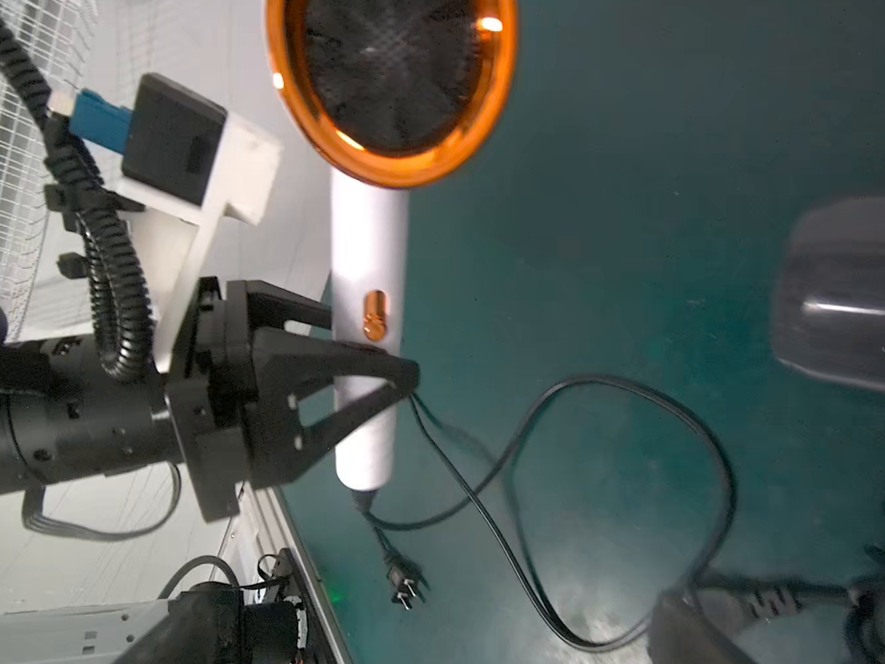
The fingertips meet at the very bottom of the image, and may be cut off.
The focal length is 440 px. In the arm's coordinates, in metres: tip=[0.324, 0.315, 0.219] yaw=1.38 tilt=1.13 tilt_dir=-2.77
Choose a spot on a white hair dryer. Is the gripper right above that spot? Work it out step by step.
White hair dryer: pixel (370, 258)
Spot straight below the gripper: (732, 600)
Gap right in the picture ≈ -0.057 m
Gap up in the picture ≈ 0.127 m
Picture right, in the arm's axes = (cos(yaw), sin(yaw)) = (cos(1.38), sin(1.38)) = (0.190, 0.982)
Picture up, in the arm's axes = (-sin(yaw), cos(yaw)) = (-0.982, 0.190)
Move = gap right × picture right + gap up × picture up = -0.057 × (0.190, 0.982) + 0.127 × (-0.982, 0.190) = (-0.136, -0.032) m
New position = tip + move = (0.324, 0.315) + (-0.136, -0.032) = (0.188, 0.283) m
Distance to move = √((-0.136)² + (-0.032)²) = 0.140 m
Lined up (within 0.02 m)? 0.140 ≥ 0.02, so no
